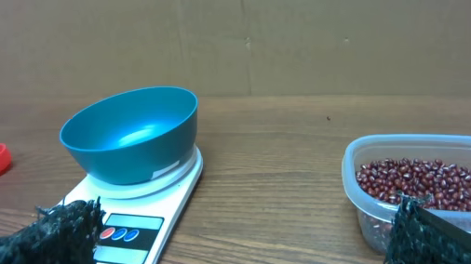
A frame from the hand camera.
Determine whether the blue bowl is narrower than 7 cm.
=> No.
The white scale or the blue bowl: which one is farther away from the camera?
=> The blue bowl.
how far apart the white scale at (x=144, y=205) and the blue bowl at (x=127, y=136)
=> 13.5 cm.
